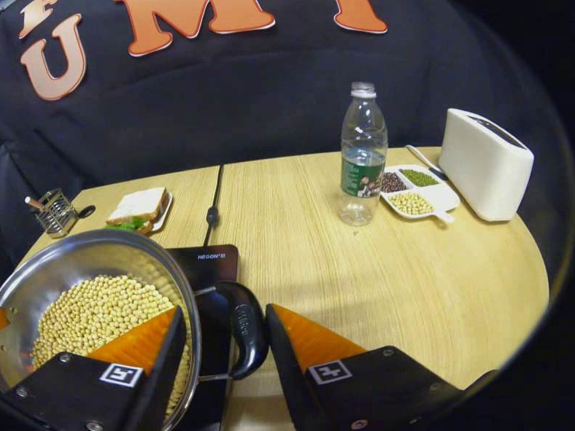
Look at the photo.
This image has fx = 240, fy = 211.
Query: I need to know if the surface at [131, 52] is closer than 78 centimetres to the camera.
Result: yes
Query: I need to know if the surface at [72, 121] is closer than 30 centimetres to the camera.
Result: no
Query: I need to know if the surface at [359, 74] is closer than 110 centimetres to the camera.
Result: yes
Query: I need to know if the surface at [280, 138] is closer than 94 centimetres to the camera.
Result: yes
